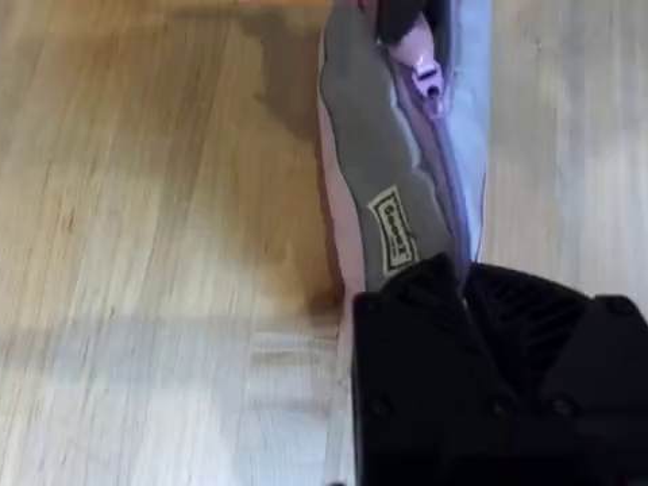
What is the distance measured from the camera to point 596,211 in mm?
334

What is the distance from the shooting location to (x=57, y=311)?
0.248 m

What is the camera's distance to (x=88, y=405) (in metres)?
0.242

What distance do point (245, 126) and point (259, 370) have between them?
0.460 feet

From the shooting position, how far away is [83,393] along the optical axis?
9.54 inches

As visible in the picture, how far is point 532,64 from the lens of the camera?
0.351 meters

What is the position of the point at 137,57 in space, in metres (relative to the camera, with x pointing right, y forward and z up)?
(-0.107, 0.287, 0.106)

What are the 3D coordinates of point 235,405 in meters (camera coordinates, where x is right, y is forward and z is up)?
(-0.046, 0.256, -0.084)

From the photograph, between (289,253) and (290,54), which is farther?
(290,54)

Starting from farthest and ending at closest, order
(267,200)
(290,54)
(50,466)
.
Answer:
1. (290,54)
2. (267,200)
3. (50,466)

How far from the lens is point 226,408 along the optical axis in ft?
0.835

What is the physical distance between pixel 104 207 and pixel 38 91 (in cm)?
7.3

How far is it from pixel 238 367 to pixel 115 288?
75mm

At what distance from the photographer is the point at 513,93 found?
0.341 m

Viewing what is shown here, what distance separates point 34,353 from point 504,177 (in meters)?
0.289

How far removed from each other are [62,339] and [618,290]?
13.29 inches

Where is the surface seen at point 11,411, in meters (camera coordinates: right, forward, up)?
(-0.146, 0.234, -0.078)

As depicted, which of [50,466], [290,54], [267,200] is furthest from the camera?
[290,54]

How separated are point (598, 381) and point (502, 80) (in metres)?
0.270

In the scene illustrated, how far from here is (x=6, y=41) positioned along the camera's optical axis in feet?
0.895

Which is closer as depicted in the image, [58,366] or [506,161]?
[58,366]

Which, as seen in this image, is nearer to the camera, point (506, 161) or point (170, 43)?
point (170, 43)

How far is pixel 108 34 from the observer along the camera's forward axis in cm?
28.6
